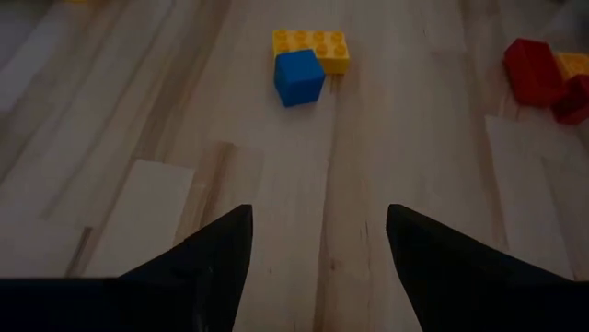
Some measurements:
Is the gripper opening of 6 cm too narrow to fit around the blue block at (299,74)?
no
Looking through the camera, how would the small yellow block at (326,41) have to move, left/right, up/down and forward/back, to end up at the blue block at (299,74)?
left by 2.3 cm, down by 3.8 cm, back by 3.3 cm
